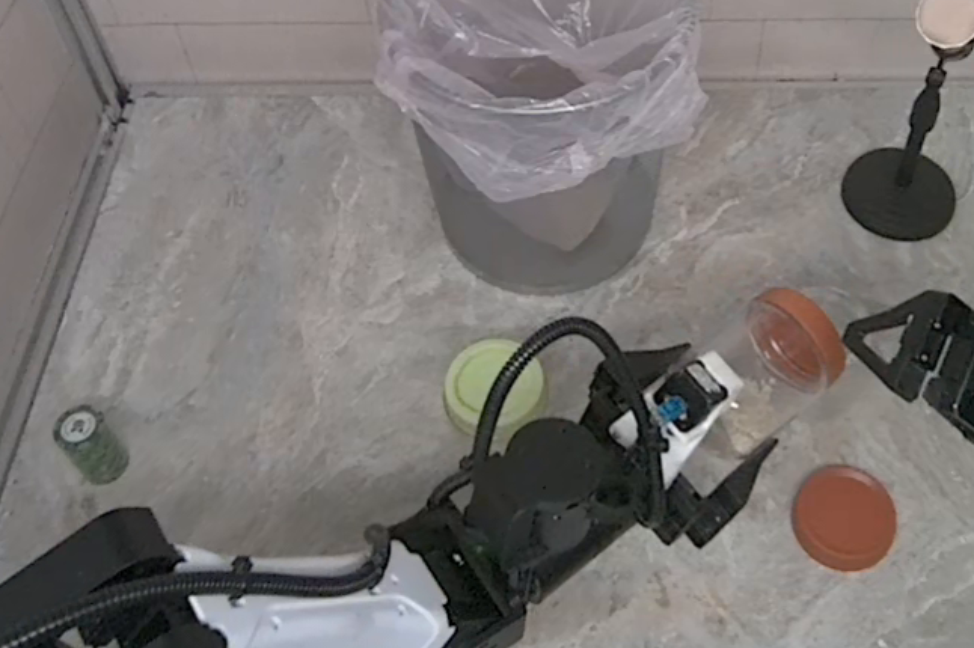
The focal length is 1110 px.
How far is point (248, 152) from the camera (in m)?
1.168
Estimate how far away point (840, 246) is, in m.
1.097
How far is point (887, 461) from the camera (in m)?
0.948
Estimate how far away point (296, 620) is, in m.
0.514
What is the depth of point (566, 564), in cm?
67.4
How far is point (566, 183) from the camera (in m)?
0.868
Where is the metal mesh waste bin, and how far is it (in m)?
(480, 229), 1.073 m
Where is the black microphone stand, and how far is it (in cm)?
(875, 178), 114.9 cm
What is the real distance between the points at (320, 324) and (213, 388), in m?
0.108
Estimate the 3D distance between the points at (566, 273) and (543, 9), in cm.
25.3
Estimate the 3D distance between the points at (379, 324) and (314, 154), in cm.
23.0
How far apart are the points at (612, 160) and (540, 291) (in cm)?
22.8
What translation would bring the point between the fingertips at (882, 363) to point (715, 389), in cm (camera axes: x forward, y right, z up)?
-7.6, -12.1, -0.3
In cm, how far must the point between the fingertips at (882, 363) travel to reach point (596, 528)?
22.2
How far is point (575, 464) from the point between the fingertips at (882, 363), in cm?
24.1
